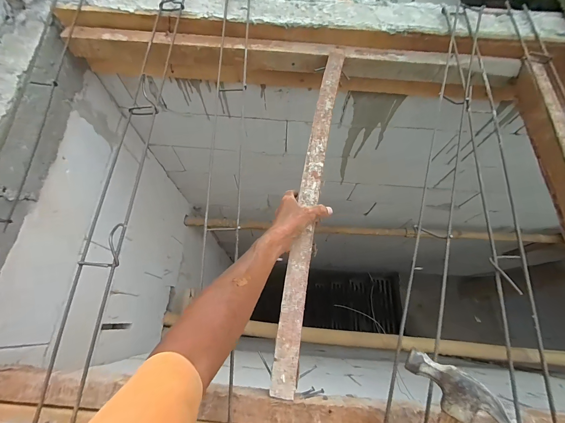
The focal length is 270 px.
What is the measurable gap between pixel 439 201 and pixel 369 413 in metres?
1.22

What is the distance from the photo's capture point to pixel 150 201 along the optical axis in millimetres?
1227

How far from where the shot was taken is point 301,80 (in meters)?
0.80

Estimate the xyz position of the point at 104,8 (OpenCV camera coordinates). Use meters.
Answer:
(-0.431, -0.492, 0.652)

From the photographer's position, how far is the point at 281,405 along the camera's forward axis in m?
0.40

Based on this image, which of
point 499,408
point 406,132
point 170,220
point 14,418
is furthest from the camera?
point 170,220

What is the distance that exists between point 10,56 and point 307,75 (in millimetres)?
721

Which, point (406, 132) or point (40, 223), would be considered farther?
point (406, 132)

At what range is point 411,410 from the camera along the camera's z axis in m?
0.40

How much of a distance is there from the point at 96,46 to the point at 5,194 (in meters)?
0.41

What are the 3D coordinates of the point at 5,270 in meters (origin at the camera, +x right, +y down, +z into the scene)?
(-0.587, 0.125, 0.572)

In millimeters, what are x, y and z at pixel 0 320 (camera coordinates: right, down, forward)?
(-590, 229, 564)

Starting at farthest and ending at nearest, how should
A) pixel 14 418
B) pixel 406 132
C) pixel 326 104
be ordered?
1. pixel 406 132
2. pixel 326 104
3. pixel 14 418

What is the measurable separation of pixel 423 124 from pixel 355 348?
3.937 feet

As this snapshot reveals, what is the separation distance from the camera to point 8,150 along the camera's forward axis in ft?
1.84

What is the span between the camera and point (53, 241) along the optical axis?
0.70m

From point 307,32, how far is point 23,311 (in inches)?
36.86

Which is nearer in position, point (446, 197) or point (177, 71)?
point (177, 71)

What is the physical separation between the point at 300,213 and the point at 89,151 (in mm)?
738

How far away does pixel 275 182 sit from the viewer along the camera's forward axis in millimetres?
1717

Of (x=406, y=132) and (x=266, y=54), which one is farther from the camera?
(x=406, y=132)

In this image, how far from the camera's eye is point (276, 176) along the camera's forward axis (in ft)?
5.58

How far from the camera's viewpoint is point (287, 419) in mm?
389
